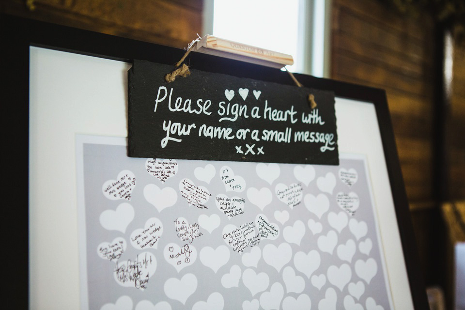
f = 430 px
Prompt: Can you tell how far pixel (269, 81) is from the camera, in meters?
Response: 0.533 m

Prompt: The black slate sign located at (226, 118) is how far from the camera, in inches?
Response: 19.4 in

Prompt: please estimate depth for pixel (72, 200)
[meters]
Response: 0.410 m

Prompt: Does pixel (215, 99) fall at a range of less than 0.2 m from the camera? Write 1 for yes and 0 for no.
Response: 0

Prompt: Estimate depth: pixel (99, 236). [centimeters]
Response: 41.5 cm

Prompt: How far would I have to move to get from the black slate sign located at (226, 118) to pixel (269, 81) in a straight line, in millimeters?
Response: 83 mm

